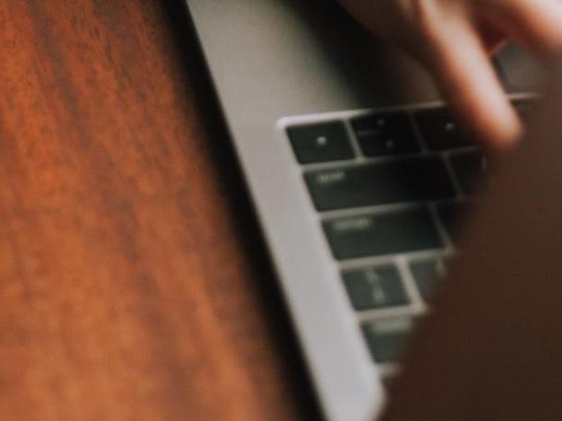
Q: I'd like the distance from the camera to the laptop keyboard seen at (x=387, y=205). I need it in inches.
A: 27.1
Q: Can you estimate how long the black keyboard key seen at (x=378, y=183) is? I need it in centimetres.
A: 4.2
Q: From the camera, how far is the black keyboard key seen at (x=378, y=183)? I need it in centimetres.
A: 69.7
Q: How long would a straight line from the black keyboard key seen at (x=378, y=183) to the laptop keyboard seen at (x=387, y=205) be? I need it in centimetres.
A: 1.1
